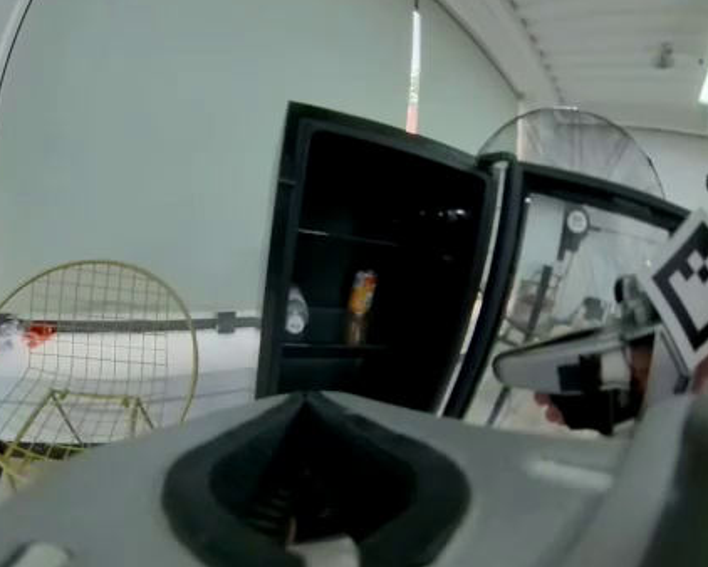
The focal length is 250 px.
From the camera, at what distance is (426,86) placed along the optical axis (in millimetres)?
1237

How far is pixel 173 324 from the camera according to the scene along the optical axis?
79.2 cm

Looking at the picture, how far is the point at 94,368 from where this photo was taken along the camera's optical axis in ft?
1.646

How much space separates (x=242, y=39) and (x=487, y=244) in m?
1.015

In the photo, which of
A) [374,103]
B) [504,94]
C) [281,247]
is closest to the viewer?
[281,247]

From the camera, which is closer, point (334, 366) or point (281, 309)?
point (281, 309)

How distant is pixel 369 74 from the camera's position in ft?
3.241

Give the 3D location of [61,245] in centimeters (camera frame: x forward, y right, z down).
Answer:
(45.3, -88.7, -11.1)

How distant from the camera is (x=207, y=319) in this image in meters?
0.885

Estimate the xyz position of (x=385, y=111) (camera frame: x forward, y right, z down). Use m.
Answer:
(1.097, 0.182, -0.822)

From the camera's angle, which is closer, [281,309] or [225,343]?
[281,309]

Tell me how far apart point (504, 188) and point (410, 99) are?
1.145 metres

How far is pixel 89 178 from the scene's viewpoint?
465mm

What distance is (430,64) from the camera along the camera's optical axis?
1.217 meters

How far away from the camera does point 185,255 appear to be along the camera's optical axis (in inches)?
28.89

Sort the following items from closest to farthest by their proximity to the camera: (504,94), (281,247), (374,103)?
1. (281,247)
2. (374,103)
3. (504,94)

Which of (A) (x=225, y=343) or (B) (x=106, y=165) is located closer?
(B) (x=106, y=165)

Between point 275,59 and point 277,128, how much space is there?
28.0cm

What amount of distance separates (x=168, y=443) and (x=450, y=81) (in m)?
1.993

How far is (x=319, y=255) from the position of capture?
616 millimetres

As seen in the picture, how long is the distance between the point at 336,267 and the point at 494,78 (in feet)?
7.820

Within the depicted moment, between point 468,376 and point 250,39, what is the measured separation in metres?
1.195

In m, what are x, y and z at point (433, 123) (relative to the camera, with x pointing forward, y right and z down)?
(1.336, 0.499, -0.914)
